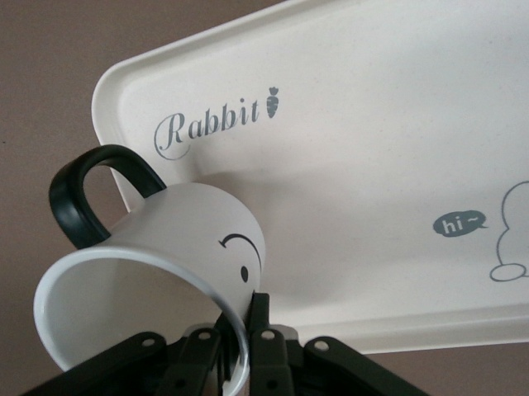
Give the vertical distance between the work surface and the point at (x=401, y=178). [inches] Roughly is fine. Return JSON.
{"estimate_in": 0}

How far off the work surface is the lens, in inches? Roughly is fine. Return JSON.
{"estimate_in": 7}

